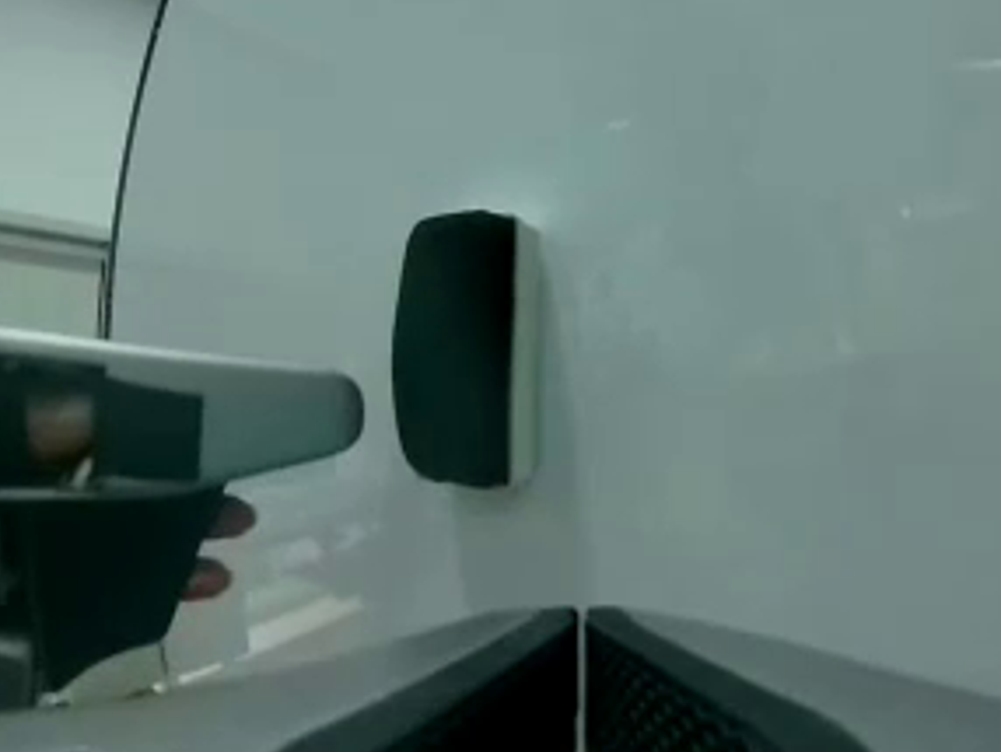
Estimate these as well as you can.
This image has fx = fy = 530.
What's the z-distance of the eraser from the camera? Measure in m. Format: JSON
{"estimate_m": 0.20}
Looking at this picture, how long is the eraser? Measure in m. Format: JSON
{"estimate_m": 0.11}
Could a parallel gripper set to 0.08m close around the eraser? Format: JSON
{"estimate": true}
